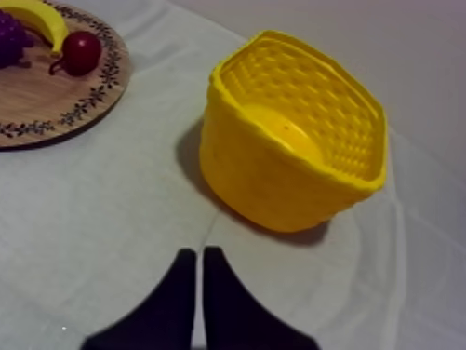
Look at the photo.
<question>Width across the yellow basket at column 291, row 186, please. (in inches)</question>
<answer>6.5 in.</answer>
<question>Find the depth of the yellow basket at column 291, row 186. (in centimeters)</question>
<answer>28.2 cm.</answer>
